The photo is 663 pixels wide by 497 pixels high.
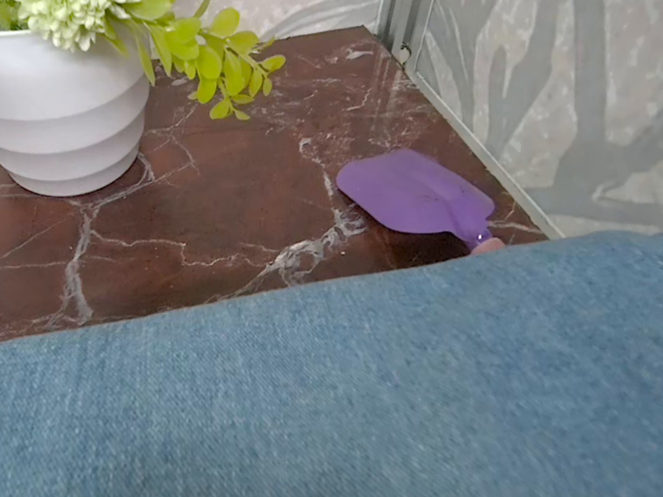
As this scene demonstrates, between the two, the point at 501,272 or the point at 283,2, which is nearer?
the point at 501,272

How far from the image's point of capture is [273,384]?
0.141 metres

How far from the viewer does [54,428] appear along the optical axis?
12.1cm

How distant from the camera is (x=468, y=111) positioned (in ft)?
1.621

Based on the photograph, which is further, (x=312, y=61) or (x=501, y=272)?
(x=312, y=61)

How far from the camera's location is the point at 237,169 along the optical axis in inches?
14.04

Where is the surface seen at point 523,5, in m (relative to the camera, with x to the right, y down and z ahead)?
(0.130, -0.161, 0.420)

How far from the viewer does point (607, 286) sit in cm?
17.5

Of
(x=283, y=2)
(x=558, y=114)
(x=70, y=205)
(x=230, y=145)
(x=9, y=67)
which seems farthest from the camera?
(x=283, y=2)

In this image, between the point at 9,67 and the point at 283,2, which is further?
the point at 283,2

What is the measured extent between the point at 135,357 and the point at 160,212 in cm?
19.5

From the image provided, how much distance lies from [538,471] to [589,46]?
0.320 meters

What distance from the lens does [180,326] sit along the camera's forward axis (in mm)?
153

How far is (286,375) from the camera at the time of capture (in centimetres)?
14.5

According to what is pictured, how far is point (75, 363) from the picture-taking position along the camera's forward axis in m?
0.140

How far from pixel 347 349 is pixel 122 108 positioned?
0.207 metres

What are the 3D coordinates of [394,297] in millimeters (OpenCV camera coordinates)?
(18, 14, 177)

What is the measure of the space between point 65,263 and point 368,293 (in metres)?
0.196

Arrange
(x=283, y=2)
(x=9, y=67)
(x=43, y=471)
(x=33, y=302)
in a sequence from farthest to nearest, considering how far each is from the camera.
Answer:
(x=283, y=2) > (x=33, y=302) > (x=9, y=67) > (x=43, y=471)

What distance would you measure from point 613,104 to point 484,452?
0.305m

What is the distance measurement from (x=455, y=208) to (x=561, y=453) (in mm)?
202

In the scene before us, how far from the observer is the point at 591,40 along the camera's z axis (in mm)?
378

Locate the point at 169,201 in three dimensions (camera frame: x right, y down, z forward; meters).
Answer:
(-0.103, -0.028, 0.329)
